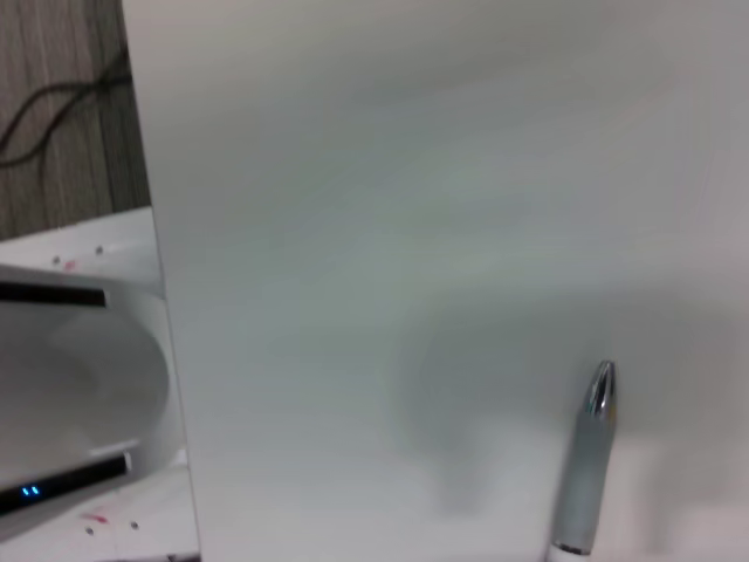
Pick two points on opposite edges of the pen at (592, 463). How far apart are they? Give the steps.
Real size ≈ 1.1 cm
Endpoints: (568, 459), (607, 466)
Size in pixels = sqrt((607 - 568)^2 + (466 - 459)^2) = 40 px
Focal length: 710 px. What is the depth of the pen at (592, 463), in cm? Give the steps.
Distance = focal length * real size / size in pixels = 710 * 1.1 / 40 = 19.5 cm
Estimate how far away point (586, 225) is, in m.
0.220
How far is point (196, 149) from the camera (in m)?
0.254
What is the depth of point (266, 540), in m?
0.237
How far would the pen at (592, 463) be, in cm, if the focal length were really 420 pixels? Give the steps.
Distance = focal length * real size / size in pixels = 420 * 1.1 / 40 = 11.6 cm
